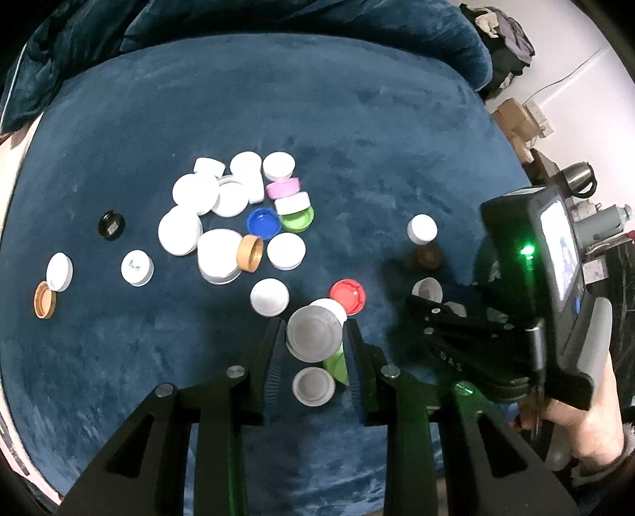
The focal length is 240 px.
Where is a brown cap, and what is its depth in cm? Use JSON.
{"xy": [252, 246], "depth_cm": 18.0}
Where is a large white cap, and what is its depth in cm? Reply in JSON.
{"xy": [179, 226], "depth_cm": 17.5}
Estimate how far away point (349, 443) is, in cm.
16.7
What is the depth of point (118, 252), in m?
0.170
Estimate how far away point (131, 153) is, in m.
0.192
